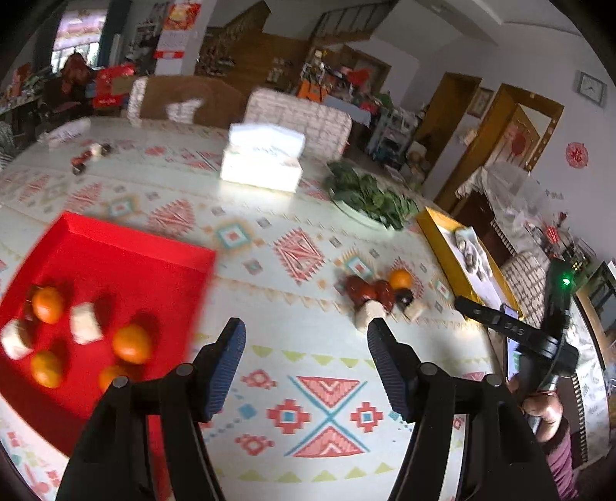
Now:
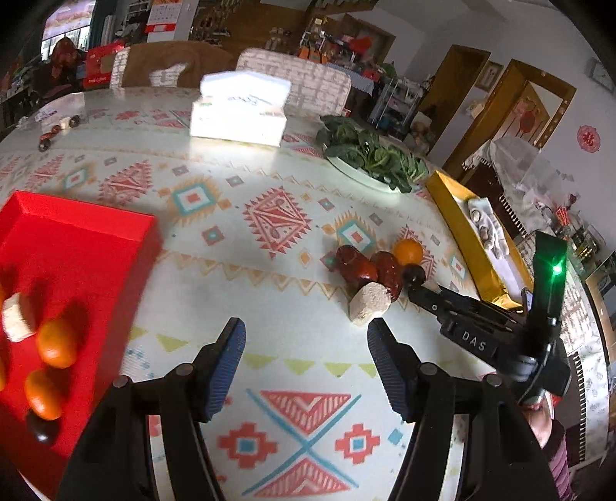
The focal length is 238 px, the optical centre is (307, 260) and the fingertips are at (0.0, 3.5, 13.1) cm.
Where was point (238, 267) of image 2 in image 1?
[274, 291]
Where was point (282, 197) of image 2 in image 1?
[301, 236]
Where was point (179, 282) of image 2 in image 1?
[232, 300]
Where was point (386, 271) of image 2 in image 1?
[382, 293]
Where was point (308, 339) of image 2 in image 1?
[327, 341]
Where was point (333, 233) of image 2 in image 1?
[342, 265]
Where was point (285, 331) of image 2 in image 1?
[311, 336]
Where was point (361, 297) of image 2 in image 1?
[364, 310]
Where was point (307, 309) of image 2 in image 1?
[326, 320]
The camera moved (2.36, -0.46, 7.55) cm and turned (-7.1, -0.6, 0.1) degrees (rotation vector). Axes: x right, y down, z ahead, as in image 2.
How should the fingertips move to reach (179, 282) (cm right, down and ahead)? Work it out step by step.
In image 1: (232, 300)
Lens distortion: too large to triangulate
Depth ≈ 16.4 cm
Right of the camera ≈ -9.8 cm
Down from the camera ≈ 1.7 cm
From the fingertips = (right, down, depth) - fingertips = (-9.8, 1.7, 16.4) - (0.0, 3.5, 13.1) = (-9.8, -1.8, 3.3) cm
Is that point where the fingertips would close? no
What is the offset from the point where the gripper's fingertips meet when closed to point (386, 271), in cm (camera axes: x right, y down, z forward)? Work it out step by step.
In image 1: (382, 293)
Lens distortion: small
Corrected for the turn = (382, 293) rotated by (7.1, 0.6, -0.1) degrees = (384, 263)
Shift in y = 263 - 271 = -8 px, too small to triangulate
Depth ≈ 20.9 cm
Right of the camera ≈ 7.3 cm
Down from the camera ≈ 1.0 cm
From the fingertips = (right, down, depth) - fingertips = (7.3, 1.0, 20.9) - (0.0, 3.5, 13.1) = (7.3, -2.5, 7.8) cm
Is that point where the fingertips would close? no
